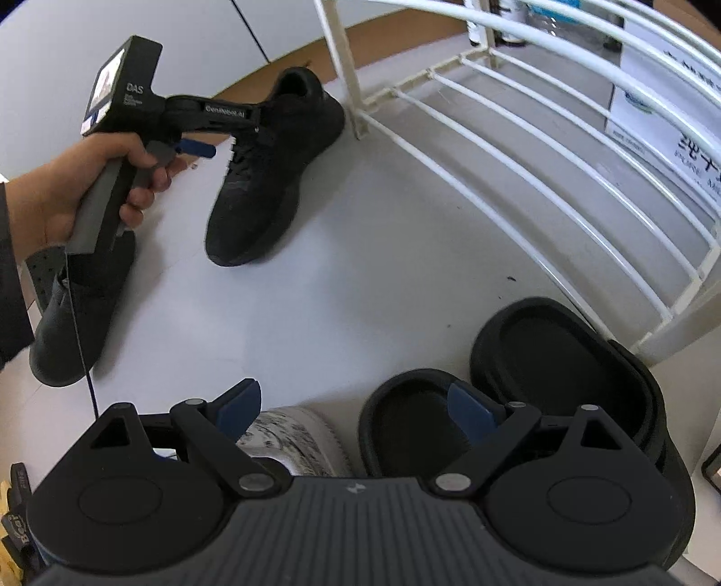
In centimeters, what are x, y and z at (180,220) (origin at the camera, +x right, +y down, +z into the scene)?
(-28.5, -13.5, 46.3)

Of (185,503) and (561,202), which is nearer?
(185,503)

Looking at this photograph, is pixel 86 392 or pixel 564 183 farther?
pixel 86 392

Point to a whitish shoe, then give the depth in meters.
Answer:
[298,437], 0.218 meters

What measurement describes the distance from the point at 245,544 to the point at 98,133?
0.908 feet

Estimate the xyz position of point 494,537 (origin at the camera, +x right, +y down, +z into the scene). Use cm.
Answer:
(2.1, 3.7, 4.1)

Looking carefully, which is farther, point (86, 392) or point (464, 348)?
point (86, 392)

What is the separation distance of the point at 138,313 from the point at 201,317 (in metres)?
0.142

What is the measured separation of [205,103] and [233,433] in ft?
0.817

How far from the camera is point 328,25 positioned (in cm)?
26.4

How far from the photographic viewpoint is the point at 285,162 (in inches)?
14.00

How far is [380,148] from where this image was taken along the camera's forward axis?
0.393 metres

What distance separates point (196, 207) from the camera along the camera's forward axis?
463 mm

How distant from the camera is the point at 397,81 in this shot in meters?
0.456

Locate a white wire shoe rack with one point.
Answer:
[540,148]

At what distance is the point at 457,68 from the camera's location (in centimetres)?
42.4

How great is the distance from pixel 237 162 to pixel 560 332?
36.8 centimetres

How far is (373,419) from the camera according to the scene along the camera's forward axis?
214 millimetres

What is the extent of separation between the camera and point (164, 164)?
0.768 ft
